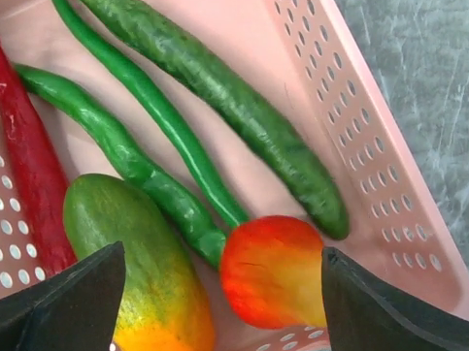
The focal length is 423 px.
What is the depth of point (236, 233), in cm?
20.8
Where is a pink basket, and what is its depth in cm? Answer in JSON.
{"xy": [361, 144], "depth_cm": 21.7}
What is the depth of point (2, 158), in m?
0.26
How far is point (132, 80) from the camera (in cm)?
25.7
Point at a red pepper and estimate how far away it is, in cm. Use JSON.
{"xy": [31, 164], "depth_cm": 25.3}
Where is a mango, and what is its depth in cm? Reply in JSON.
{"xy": [154, 281], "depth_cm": 20.3}
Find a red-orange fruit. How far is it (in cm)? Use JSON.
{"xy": [274, 271], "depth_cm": 19.2}
